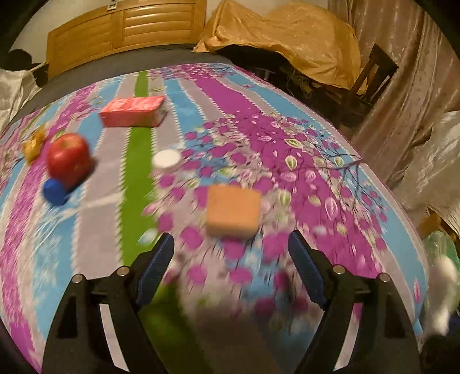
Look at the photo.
### If the camera had to face the red packet at (133, 112) squarely, which way would it rotate, left or right?
Left.

### If I tell you to grab whichever is farther left in the image, which do you take, the red packet at (133, 112) or the orange sponge block at (234, 211)?
The red packet.

### If a ripple spread out evenly in all directions from the camera, which object would it pass second, the white cap at (166, 160) or the orange sponge block at (234, 211)?
The white cap.

